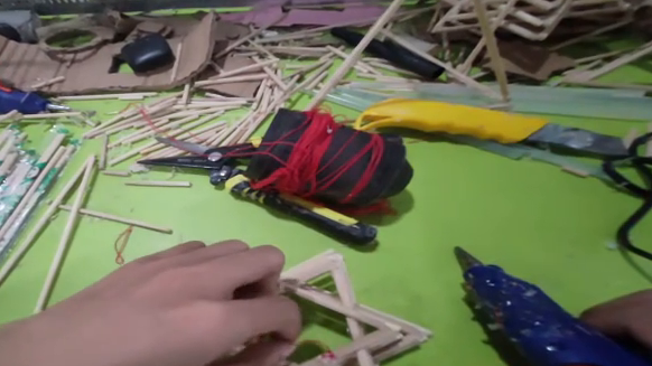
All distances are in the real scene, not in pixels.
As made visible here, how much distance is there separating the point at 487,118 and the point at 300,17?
247 mm

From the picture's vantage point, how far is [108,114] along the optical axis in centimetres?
31.3

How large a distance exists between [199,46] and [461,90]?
235mm

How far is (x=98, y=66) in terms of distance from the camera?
0.342 metres

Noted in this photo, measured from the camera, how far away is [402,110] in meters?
0.312

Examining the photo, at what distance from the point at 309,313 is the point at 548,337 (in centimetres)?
10.6

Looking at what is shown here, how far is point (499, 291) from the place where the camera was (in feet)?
0.702

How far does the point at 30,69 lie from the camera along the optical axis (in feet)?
1.060

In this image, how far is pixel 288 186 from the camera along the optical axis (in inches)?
8.95

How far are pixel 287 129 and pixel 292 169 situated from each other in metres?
0.031

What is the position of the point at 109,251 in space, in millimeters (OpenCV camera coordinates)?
(-155, 67, 220)

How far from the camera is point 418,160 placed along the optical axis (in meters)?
0.311

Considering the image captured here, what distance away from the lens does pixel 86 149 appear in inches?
10.88

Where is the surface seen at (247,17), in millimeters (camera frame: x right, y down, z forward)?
(-92, -253, 421)

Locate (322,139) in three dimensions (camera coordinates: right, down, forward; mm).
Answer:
(-4, -33, 220)

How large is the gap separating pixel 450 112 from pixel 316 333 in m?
0.229

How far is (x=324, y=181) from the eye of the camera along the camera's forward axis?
0.755 feet
